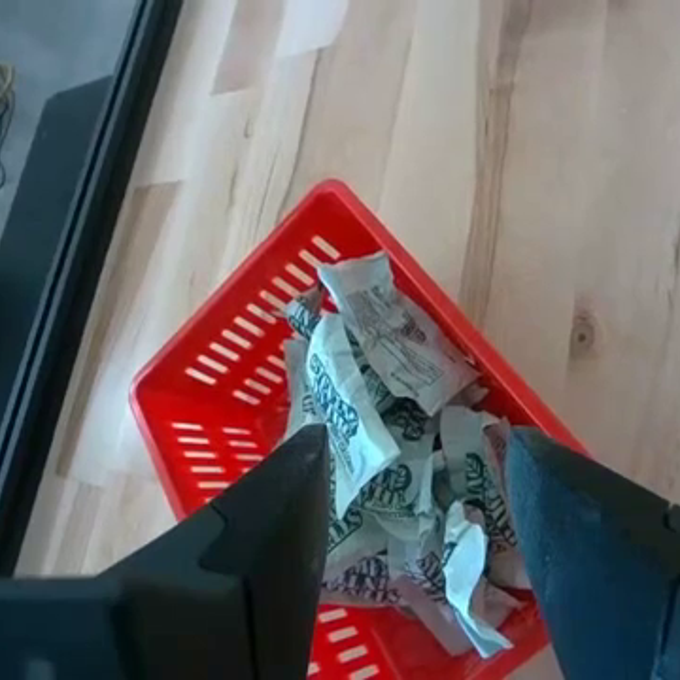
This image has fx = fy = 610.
(1) Where is the red basket at (210, 390) left-right relative to the gripper fingers, and how far?
Solution: Left: 7.2 centimeters.
(2) How much does the wrist need to advance for the fingertips to be even with the red basket at (210, 390)?
Solution: ~12.6 centimeters.
